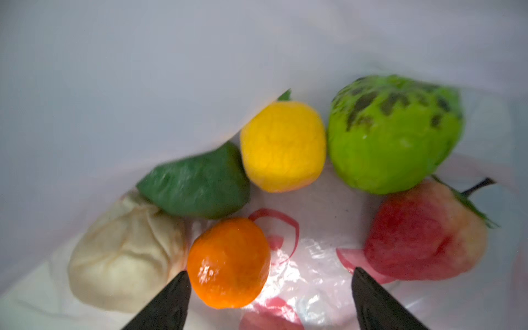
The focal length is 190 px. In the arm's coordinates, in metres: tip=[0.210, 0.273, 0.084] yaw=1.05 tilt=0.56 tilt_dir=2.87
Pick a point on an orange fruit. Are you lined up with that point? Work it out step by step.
Orange fruit: pixel (230, 255)
Going straight down, the gripper lands at: (278, 238)
Offset right in the image ≈ -0.029 m
Offset up in the image ≈ 0.002 m
Image right, in the arm's axes = (cos(yaw), sin(yaw)) = (cos(1.05), sin(1.05)) = (0.498, 0.867)
Image up, in the arm's axes = (-sin(yaw), cos(yaw)) = (-0.867, 0.498)
Move = offset right · image right + offset up · image up = -0.029 · (0.498, 0.867) + 0.002 · (-0.867, 0.498) = (-0.016, -0.024) m
Goal = tip + move = (0.210, 0.273) + (-0.016, -0.024) = (0.194, 0.249) m
Distance to move = √((-0.016)² + (-0.024)²) = 0.029 m
Lined up (within 0.02 m)? 0.029 ≥ 0.02, so no
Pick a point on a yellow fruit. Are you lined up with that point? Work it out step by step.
Yellow fruit: pixel (283, 139)
Going straight down, the gripper lands at: (278, 238)
Offset right in the image ≈ 0.008 m
Offset up in the image ≈ 0.070 m
Image right, in the arm's axes = (cos(yaw), sin(yaw)) = (cos(1.05), sin(1.05)) = (0.498, 0.867)
Image up, in the arm's axes = (-sin(yaw), cos(yaw)) = (-0.867, 0.498)
Move = offset right · image right + offset up · image up = 0.008 · (0.498, 0.867) + 0.070 · (-0.867, 0.498) = (-0.057, 0.042) m
Goal = tip + move = (0.210, 0.273) + (-0.057, 0.042) = (0.153, 0.315) m
Distance to move = √((-0.057)² + 0.042²) = 0.071 m
Lined up (within 0.02 m)? 0.071 ≥ 0.02, so no
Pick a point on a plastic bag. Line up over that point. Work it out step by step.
Plastic bag: pixel (147, 80)
Going straight down, the gripper lands at: (278, 238)
Offset right in the image ≈ -0.132 m
Offset up in the image ≈ 0.144 m
Image right, in the arm's axes = (cos(yaw), sin(yaw)) = (cos(1.05), sin(1.05)) = (0.498, 0.867)
Image up, in the arm's axes = (-sin(yaw), cos(yaw)) = (-0.867, 0.498)
Move = offset right · image right + offset up · image up = -0.132 · (0.498, 0.867) + 0.144 · (-0.867, 0.498) = (-0.191, -0.043) m
Goal = tip + move = (0.210, 0.273) + (-0.191, -0.043) = (0.019, 0.230) m
Distance to move = √((-0.191)² + (-0.043)²) = 0.196 m
Lined up already (within 0.02 m)? 0.196 ≥ 0.02, so no
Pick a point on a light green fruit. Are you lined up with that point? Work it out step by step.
Light green fruit: pixel (396, 124)
Going straight down, the gripper lands at: (278, 238)
Offset right in the image ≈ 0.067 m
Offset up in the image ≈ 0.073 m
Image right, in the arm's axes = (cos(yaw), sin(yaw)) = (cos(1.05), sin(1.05)) = (0.498, 0.867)
Image up, in the arm's axes = (-sin(yaw), cos(yaw)) = (-0.867, 0.498)
Move = offset right · image right + offset up · image up = 0.067 · (0.498, 0.867) + 0.073 · (-0.867, 0.498) = (-0.030, 0.094) m
Goal = tip + move = (0.210, 0.273) + (-0.030, 0.094) = (0.180, 0.367) m
Distance to move = √((-0.030)² + 0.094²) = 0.099 m
Lined up (within 0.02 m)? 0.099 ≥ 0.02, so no
